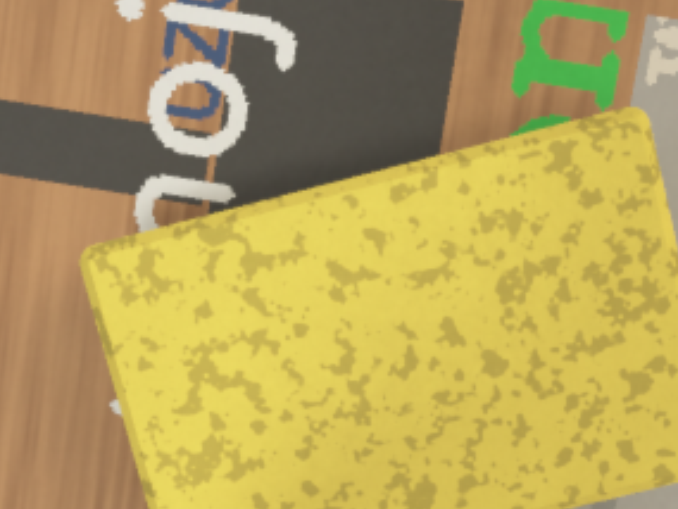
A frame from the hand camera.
So how far away from us is the spot at (407, 336) in this picture? (in m) Answer in a sentence.
=> The camera sees the spot at (407, 336) at a depth of 0.178 meters.
So how far away from us is the spot at (653, 443) in this picture? (in m) Answer in a sentence.
=> The camera sees the spot at (653, 443) at a depth of 0.177 meters.
So how far away from us is the sponge seen at (405, 355) in this picture? (in m) Answer in a sentence.
=> The camera sees the sponge seen at (405, 355) at a depth of 0.178 meters.
